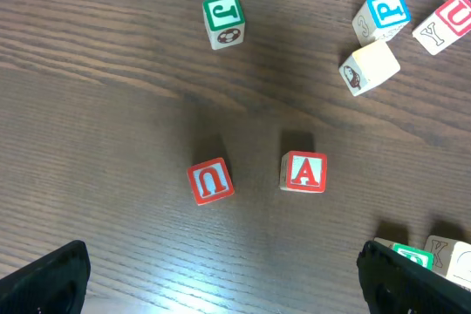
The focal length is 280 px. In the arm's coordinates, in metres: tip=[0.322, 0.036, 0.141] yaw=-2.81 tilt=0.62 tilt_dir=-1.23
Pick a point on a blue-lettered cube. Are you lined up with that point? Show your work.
Blue-lettered cube: pixel (382, 17)
Going straight down, the gripper lands at: (220, 225)
Error right in the image: about 0.132 m
Error up in the image: about 0.172 m
Image right, in the arm's axes = (cos(yaw), sin(yaw)) = (cos(-2.81), sin(-2.81)) = (-0.946, -0.326)
Image up, in the arm's axes = (-sin(yaw), cos(yaw)) = (0.326, -0.946)
Move = error right * image right + error up * image up = 0.132 * (-0.946, -0.326) + 0.172 * (0.326, -0.946) = (-0.069, -0.206) m
Target = tip + move = (0.322, 0.036) + (-0.069, -0.206) = (0.253, -0.170) m
Distance to move = sqrt((-0.069)^2 + (-0.206)^2) = 0.217 m
Lined up (within 0.02 m)? 0.217 >= 0.02, so no
